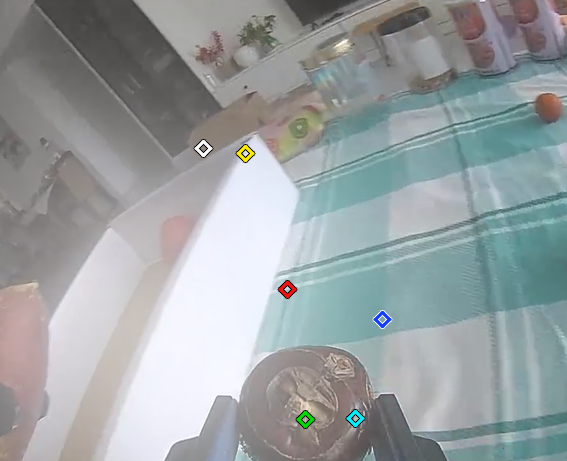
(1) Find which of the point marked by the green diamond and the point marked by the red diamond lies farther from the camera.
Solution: the point marked by the red diamond
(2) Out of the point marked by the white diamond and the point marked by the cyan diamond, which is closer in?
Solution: It looks like the point marked by the cyan diamond is nearer.
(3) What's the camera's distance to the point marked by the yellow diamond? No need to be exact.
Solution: Approximately 43 cm.
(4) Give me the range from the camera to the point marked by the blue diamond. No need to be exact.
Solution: I'd estimate 28 cm.
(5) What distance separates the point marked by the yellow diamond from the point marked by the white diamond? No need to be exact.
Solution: That's roughly 282 cm.
